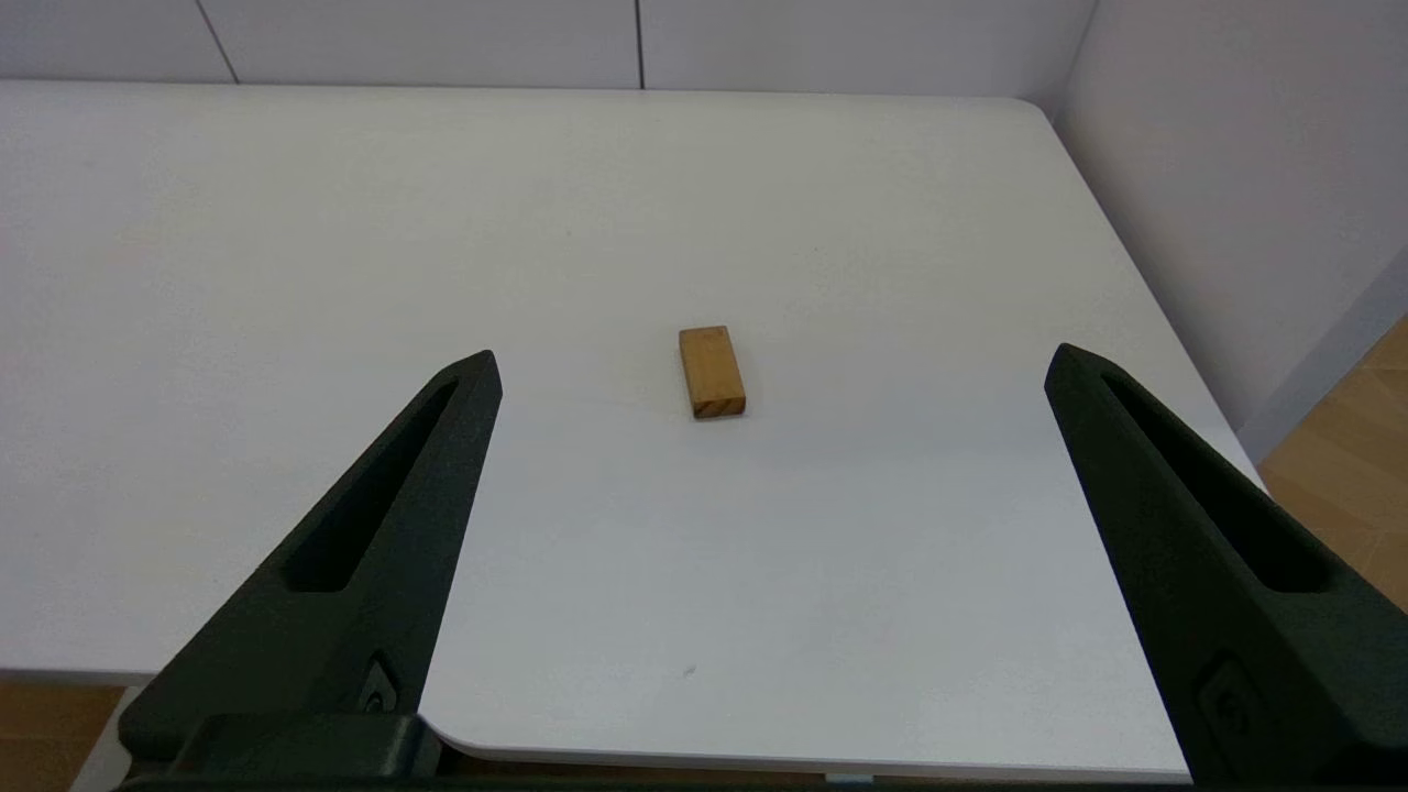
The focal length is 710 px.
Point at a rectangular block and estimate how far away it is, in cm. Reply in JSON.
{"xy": [711, 372], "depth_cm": 39.9}
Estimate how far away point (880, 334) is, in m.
0.448
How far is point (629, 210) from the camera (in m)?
0.543
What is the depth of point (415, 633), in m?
0.086
